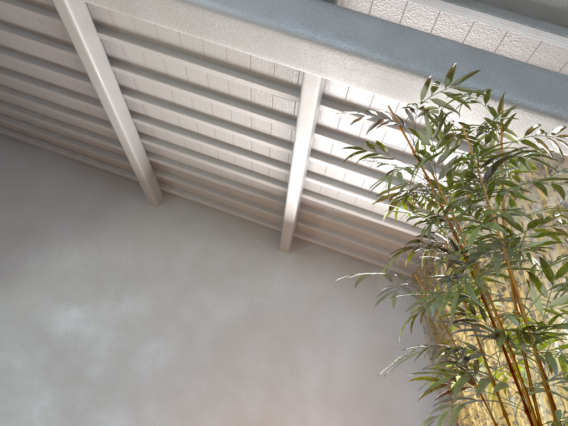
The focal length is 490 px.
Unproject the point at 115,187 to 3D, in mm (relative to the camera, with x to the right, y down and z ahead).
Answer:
(-2472, -369, 7199)

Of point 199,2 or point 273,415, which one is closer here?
point 199,2

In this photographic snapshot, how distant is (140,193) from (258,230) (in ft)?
5.96

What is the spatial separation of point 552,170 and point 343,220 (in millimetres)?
6587

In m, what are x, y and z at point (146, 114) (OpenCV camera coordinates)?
(-1.50, -1.07, 5.34)

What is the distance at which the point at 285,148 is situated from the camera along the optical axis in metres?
4.83

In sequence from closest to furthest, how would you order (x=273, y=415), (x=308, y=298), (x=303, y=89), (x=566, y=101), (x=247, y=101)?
(x=566, y=101), (x=303, y=89), (x=247, y=101), (x=273, y=415), (x=308, y=298)

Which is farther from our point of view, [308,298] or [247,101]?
[308,298]

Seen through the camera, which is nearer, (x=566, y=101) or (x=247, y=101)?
(x=566, y=101)

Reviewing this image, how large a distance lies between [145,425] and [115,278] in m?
1.93

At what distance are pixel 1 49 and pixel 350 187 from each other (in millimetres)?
3905

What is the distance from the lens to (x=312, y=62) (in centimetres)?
286

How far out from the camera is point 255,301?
21.8 ft

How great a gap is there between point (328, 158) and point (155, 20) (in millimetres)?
2270

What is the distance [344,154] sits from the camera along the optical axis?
4.68 m

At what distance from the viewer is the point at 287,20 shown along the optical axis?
2732mm

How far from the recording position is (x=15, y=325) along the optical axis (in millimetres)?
6356

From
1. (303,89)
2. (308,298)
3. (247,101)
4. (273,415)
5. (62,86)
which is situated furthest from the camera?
(308,298)

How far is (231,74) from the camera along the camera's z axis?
409 centimetres

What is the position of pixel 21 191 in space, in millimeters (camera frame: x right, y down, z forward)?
(-3781, -308, 7097)

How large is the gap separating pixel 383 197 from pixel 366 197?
2447 mm

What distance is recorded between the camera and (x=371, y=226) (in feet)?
19.2

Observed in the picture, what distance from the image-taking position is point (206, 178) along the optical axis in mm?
6109
